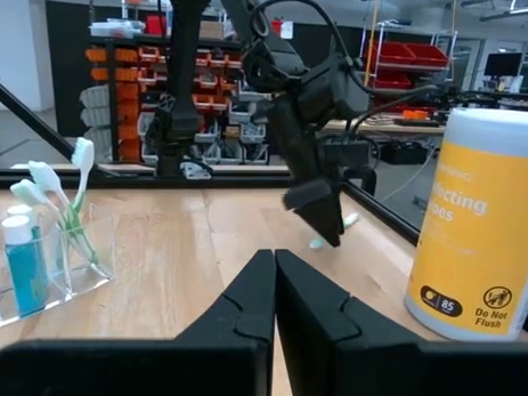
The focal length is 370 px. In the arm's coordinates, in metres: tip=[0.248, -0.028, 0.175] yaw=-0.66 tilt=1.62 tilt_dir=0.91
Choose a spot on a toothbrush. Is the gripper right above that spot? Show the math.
Toothbrush: pixel (46, 177)
Where the gripper would land: below the image
Offset right in the image: about -0.165 m
Offset up in the image: about 0.193 m
Image right, in the arm's axes = (cos(yaw), sin(yaw)) = (cos(-0.66), sin(-0.66)) = (0.790, -0.613)
Image up, in the arm's axes = (-sin(yaw), cos(yaw)) = (0.613, 0.790)
Move = offset right * image right + offset up * image up = -0.165 * (0.790, -0.613) + 0.193 * (0.613, 0.790) = (-0.012, 0.254) m
Target = tip + move = (0.248, -0.028) + (-0.012, 0.254) = (0.236, 0.226) m
Distance to move = sqrt((-0.012)^2 + 0.254^2) = 0.254 m
Lined up (within 0.02 m)? 0.254 >= 0.02, so no
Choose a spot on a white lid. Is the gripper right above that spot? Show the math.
White lid: pixel (15, 225)
Where the gripper would land: below the image
Offset right in the image: about -0.207 m
Offset up in the image: about 0.209 m
Image right, in the arm's axes = (cos(yaw), sin(yaw)) = (cos(-0.66), sin(-0.66)) = (0.790, -0.613)
Image up, in the arm's axes = (-sin(yaw), cos(yaw)) = (0.613, 0.790)
Move = offset right * image right + offset up * image up = -0.207 * (0.790, -0.613) + 0.209 * (0.613, 0.790) = (-0.035, 0.292) m
Target = tip + move = (0.248, -0.028) + (-0.035, 0.292) = (0.213, 0.264) m
Distance to move = sqrt((-0.035)^2 + 0.292^2) = 0.294 m
Lined up (within 0.02 m)? 0.294 >= 0.02, so no
